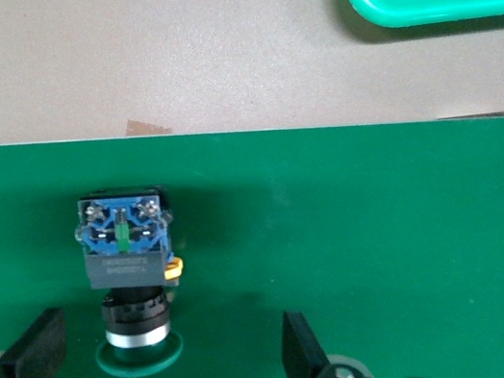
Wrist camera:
* **the green-capped button @ (124, 246) side relative to gripper (left/right):** left
* **the green-capped button @ (124, 246) depth (from camera) (metres):** 0.150
